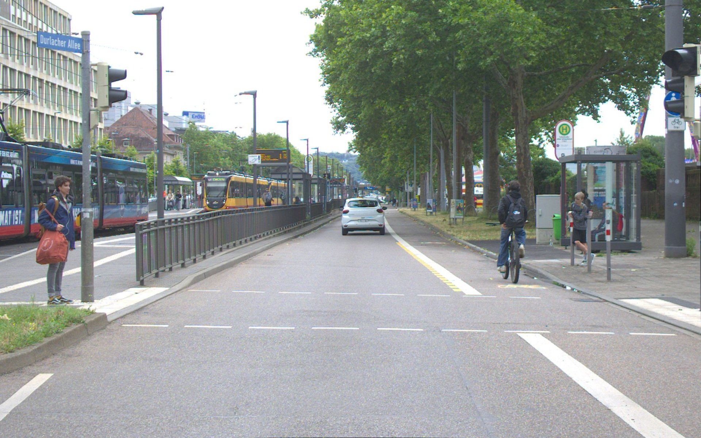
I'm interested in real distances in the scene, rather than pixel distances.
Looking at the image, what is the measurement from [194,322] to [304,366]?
11.8 ft

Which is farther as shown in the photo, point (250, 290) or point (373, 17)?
point (373, 17)

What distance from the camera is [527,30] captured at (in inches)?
1609

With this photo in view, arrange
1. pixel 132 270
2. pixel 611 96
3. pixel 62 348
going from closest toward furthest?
pixel 62 348 < pixel 132 270 < pixel 611 96

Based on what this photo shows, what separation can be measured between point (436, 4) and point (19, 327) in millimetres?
35039

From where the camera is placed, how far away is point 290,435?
7.94 m

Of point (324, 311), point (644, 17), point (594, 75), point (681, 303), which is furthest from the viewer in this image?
point (594, 75)

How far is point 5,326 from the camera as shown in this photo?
11538 millimetres

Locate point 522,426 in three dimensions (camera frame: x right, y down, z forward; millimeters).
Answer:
(1158, 1395, 8304)

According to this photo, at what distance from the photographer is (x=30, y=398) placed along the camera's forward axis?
9119mm

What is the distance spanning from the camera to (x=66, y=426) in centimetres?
810

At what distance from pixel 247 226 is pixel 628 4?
18.4 meters

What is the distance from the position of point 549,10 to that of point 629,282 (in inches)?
908

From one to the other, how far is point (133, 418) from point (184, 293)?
9.69m

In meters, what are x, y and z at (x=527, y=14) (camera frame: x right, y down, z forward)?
(5.85, -6.51, 40.94)

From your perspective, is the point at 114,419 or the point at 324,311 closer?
the point at 114,419

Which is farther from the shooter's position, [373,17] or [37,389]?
[373,17]

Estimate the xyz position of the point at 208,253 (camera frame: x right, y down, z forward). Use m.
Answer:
(-2.81, 0.78, 25.13)

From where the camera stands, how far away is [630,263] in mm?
26817

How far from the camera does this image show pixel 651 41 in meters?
46.0

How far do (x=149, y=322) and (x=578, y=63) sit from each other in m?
43.0

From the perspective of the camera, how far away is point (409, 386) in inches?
389

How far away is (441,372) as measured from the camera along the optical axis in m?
10.6
